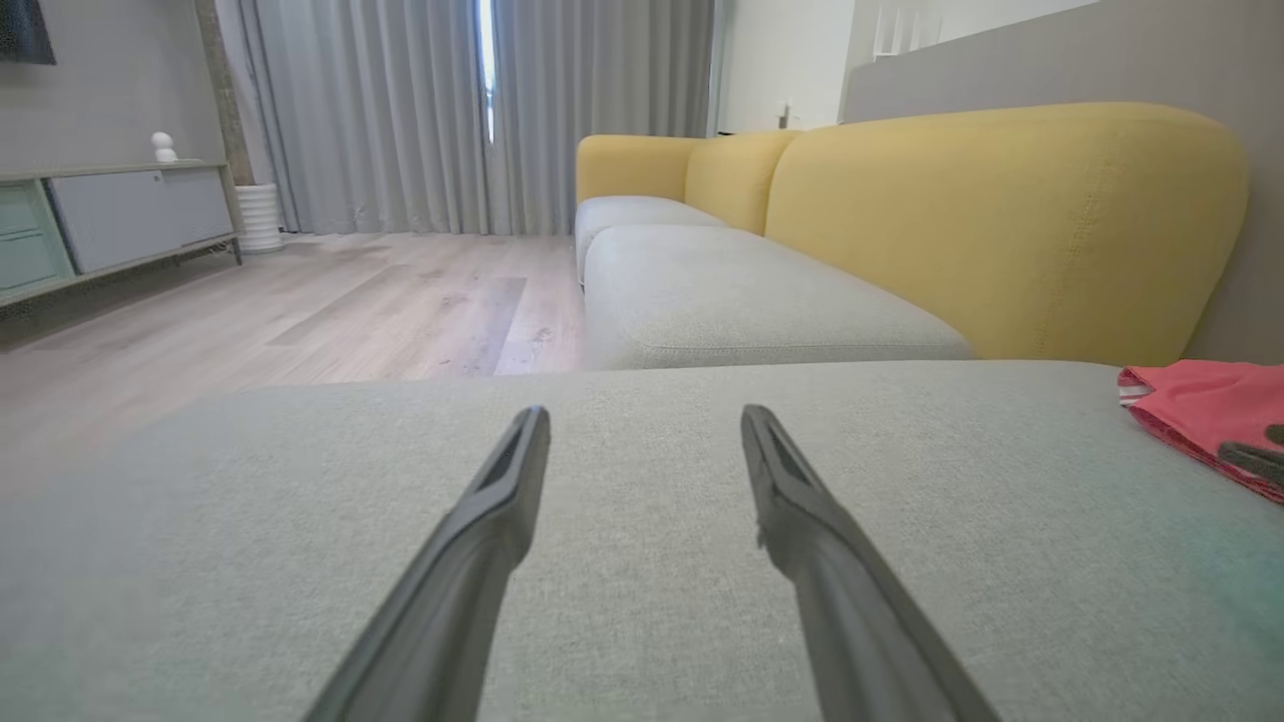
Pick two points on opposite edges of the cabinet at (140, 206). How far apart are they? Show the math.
True size ≈ 31.8 cm
Edge pixels: (132, 171), (152, 257)
Size in pixels = √((152 - 132)² + (257 - 171)²) = 88 px
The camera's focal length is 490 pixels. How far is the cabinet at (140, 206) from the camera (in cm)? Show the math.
Depth = focal length · true size / size in pixels = 490 · 31.8 / 88 = 177.1 cm
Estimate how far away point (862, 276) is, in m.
1.094
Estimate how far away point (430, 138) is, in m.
3.195
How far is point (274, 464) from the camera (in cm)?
30.5
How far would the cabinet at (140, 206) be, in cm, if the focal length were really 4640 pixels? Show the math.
Depth = focal length · true size / size in pixels = 4640 · 31.8 / 88 = 1676.7 cm
